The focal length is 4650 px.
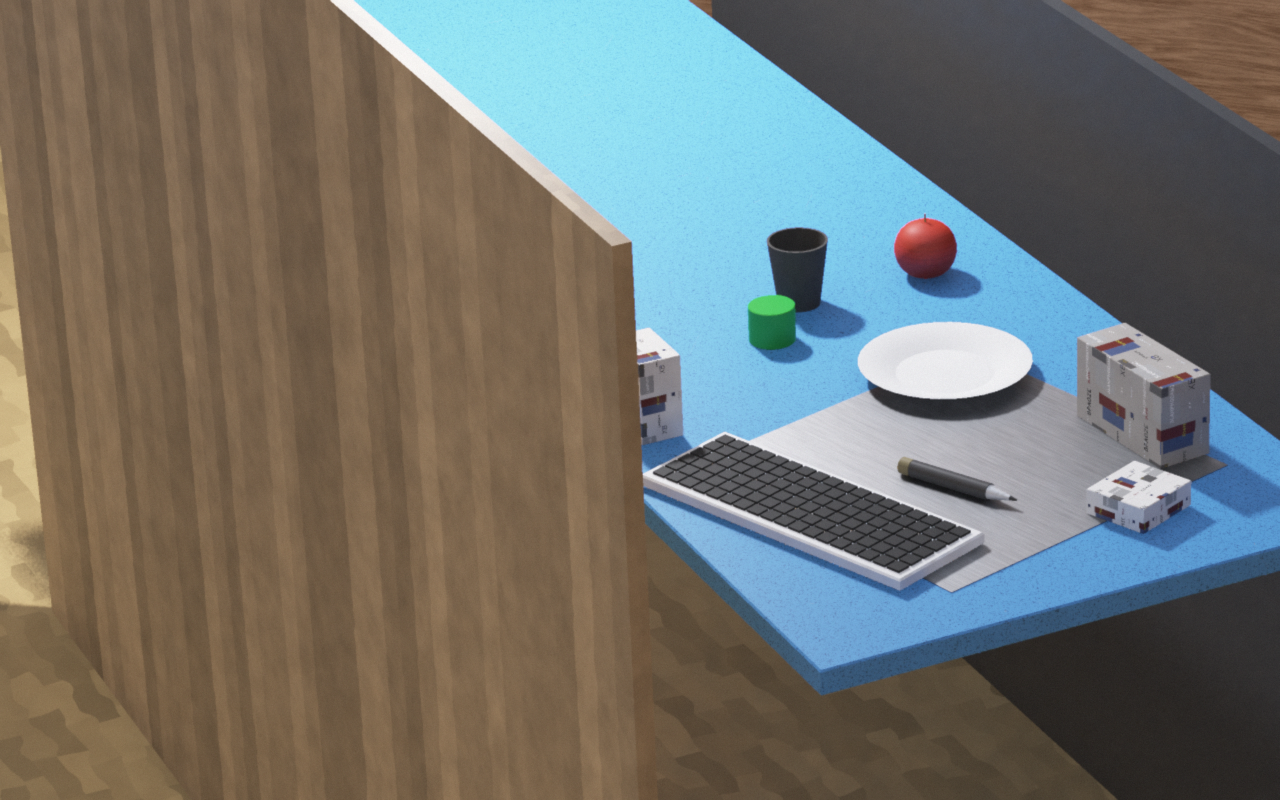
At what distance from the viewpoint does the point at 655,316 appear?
5.212 meters

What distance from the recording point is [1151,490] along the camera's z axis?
472.4cm

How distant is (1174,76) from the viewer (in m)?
5.355

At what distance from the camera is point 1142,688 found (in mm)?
5746

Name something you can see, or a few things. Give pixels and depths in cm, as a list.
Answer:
- plate [945, 360]: 506.9 cm
- box [1143, 395]: 481.9 cm

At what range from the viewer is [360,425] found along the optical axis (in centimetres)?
497.3

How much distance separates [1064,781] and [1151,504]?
128.5cm

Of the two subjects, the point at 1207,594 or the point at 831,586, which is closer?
the point at 831,586

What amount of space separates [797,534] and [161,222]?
1135 mm

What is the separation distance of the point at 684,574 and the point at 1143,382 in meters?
1.730

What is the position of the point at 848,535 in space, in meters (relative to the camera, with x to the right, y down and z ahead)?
(0.210, 0.137, 4.690)

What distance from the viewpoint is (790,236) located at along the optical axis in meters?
5.223

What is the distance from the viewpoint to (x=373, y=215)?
4.776 meters

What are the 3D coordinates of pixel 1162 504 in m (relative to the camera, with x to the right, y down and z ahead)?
(0.530, 0.106, 4.712)

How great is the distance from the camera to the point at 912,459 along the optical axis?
4832mm

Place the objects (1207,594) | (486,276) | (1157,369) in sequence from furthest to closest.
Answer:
(1207,594)
(1157,369)
(486,276)

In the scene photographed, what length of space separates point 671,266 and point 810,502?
643 mm

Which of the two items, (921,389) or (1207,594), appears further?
(1207,594)
